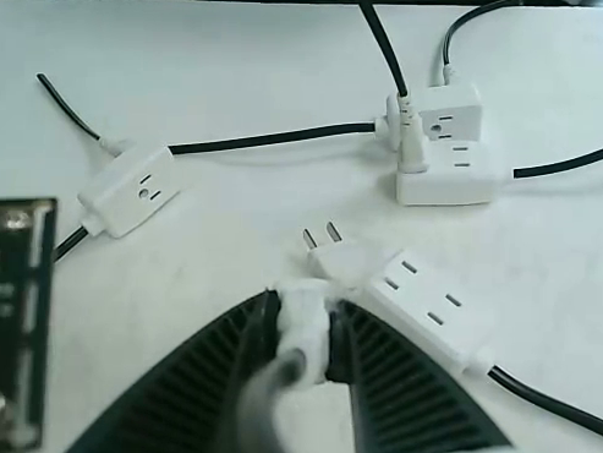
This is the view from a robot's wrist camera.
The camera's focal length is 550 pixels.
So which is further, the near-centre socket at (x=431, y=303) or the corded plug at (x=407, y=135)? the corded plug
how far apart the corded plug at (x=407, y=135) and the near-centre socket at (x=431, y=303) 83 mm
Between point (x=295, y=250) and point (x=460, y=59), how far is it? 186 mm
Distance from point (x=212, y=315) to point (x=440, y=232)? 113 mm
Point (x=440, y=232) — depth? 260 mm
